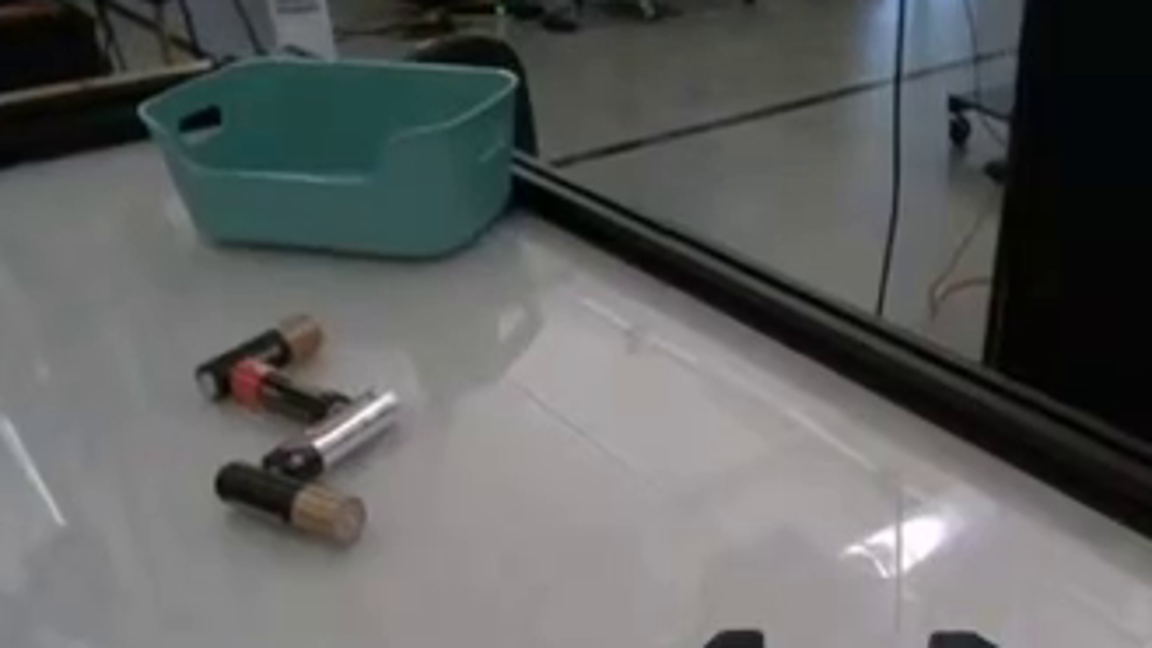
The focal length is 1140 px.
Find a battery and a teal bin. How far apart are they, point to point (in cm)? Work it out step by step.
Battery: at (362, 422), depth: about 37.0 cm
Teal bin: at (355, 194), depth: about 48.1 cm
Offset across the image: about 11.0 cm
Depth offset = 48.1 - 37.0 = 11.1 cm
Straight-line distance = sqrt(offset across the image^2 + depth offset^2) = sqrt(11.0^2 + 11.1^2) = 15.6 cm
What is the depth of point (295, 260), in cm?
50.7
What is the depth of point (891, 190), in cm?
295.5
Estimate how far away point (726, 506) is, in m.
0.34
